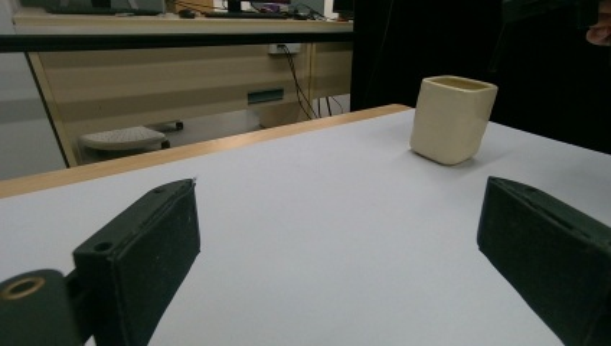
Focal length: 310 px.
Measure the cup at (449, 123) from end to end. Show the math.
Real size ≈ 13.2 cm
Opposite edges: (440, 163), (461, 77)
Size in pixels = √((461 − 440)² + (163 − 77)²) = 89 px
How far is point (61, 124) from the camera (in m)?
1.182
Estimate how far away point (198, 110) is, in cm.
147.5
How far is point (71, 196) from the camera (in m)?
0.337
